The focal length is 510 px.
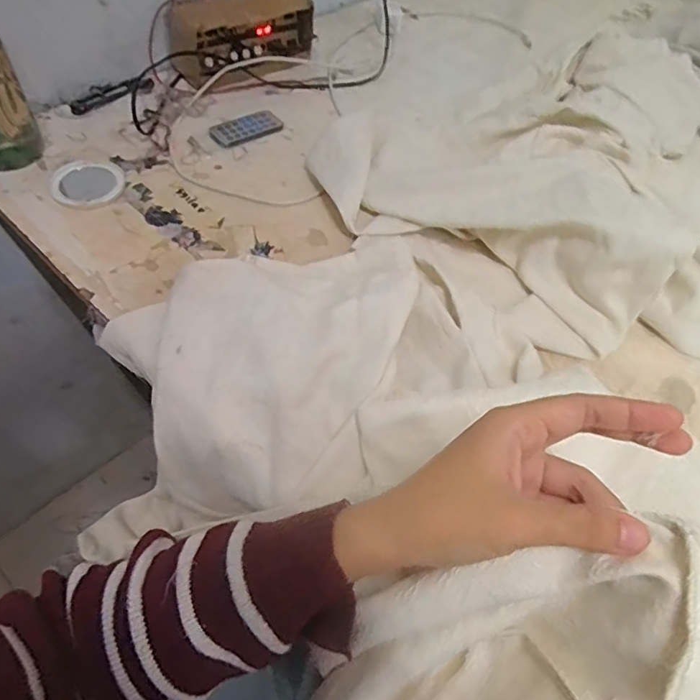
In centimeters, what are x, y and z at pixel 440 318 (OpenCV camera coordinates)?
(7.6, -2.7, 44.1)

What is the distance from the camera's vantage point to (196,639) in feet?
0.844

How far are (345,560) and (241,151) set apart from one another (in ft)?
1.650

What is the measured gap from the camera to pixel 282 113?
0.653 m

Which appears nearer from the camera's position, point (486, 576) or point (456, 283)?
point (486, 576)

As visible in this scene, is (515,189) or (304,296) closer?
(304,296)

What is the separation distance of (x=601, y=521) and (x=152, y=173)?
1.771ft

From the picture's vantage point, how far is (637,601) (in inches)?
8.49

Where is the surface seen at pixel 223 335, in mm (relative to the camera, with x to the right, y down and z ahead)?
(-99, -11, 394)

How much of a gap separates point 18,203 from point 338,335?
1.236 ft

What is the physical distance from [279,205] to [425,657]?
44.9 cm

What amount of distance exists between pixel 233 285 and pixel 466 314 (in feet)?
0.641

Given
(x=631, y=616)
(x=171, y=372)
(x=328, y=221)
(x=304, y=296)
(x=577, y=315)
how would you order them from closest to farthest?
(x=631, y=616)
(x=171, y=372)
(x=304, y=296)
(x=577, y=315)
(x=328, y=221)

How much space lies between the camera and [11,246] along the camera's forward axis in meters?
0.665

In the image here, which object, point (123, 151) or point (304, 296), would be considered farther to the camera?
point (123, 151)

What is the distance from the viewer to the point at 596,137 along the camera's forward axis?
0.553m

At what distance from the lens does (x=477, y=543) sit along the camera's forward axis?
0.716 ft

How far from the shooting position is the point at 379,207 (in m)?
0.529

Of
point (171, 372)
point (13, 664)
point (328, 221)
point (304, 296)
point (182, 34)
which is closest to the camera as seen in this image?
point (13, 664)

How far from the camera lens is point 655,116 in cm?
67.3

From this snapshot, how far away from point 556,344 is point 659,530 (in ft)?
0.839

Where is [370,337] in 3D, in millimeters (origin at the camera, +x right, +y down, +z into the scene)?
(15, -10, 393)

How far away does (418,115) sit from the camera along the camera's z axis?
0.673 metres
